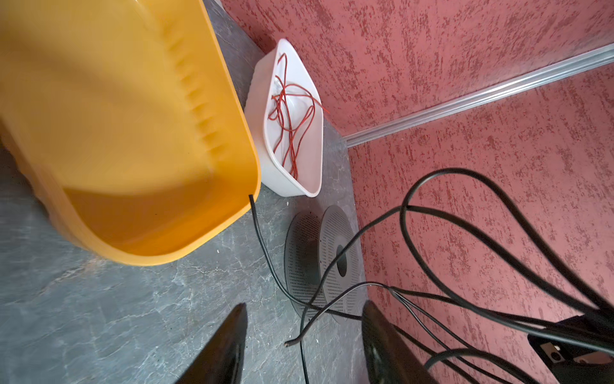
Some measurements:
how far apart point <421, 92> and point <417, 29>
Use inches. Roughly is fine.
10
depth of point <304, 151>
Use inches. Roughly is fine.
17
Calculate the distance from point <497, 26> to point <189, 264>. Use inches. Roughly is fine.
28
